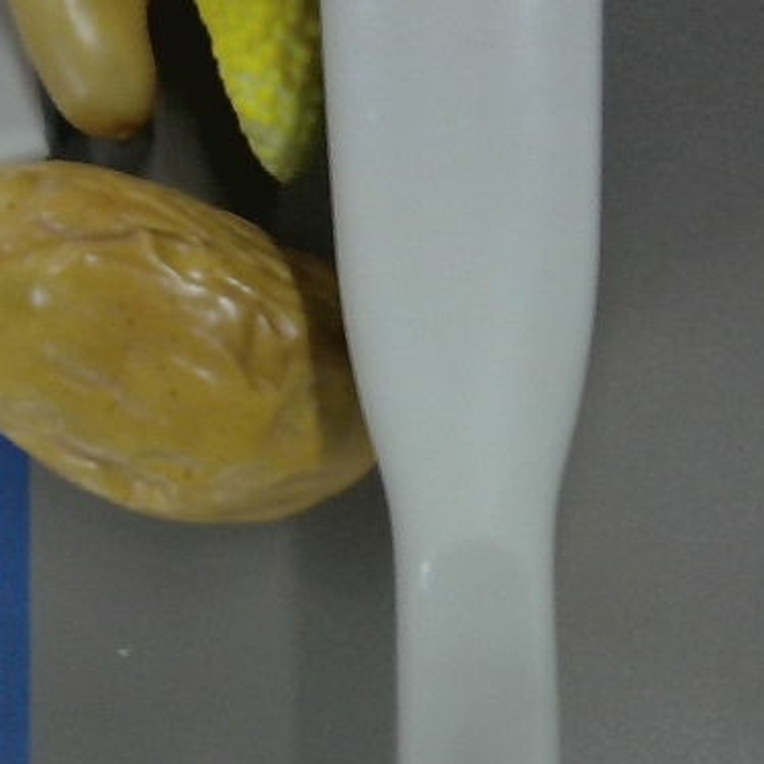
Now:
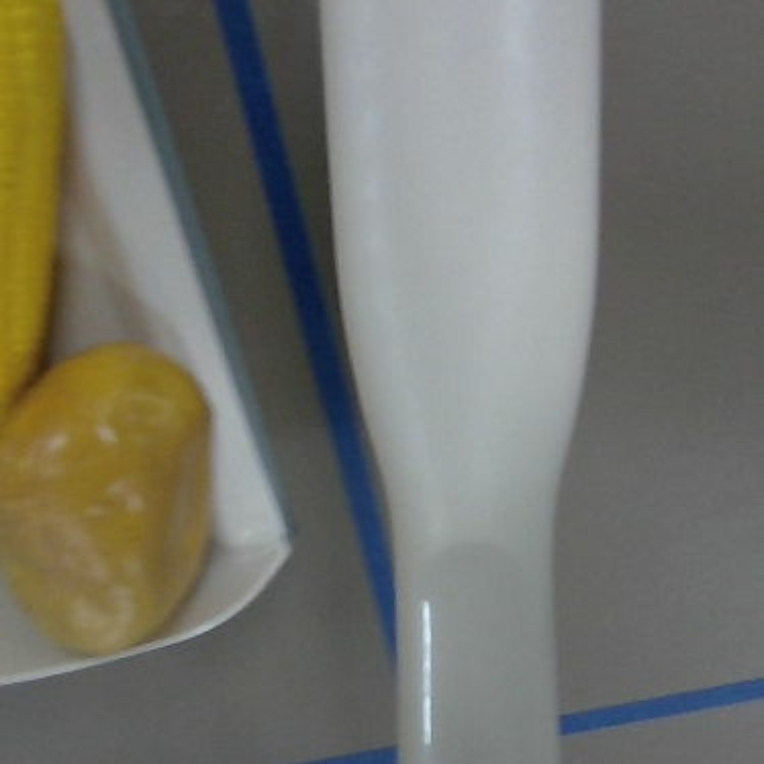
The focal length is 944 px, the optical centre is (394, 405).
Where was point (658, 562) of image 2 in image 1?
out of view
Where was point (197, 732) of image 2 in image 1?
out of view
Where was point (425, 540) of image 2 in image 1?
moved
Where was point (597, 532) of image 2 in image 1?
out of view
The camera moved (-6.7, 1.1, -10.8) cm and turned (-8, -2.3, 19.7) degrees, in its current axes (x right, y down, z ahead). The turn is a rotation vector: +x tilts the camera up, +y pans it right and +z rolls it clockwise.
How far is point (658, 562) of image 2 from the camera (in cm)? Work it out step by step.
Match in image 1: out of view, so can't triangulate
Depth by eye ≈ 35.6 cm
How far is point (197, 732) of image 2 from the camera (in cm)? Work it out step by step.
Match in image 1: out of view, so can't triangulate
Depth by eye ≈ 39.1 cm
